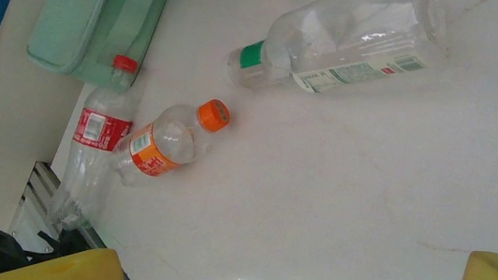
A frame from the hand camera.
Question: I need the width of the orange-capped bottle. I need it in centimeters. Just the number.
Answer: 5.6

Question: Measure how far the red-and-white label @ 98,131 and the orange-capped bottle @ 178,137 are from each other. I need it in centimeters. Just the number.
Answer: 16.3

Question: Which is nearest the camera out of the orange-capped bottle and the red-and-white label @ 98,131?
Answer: orange-capped bottle

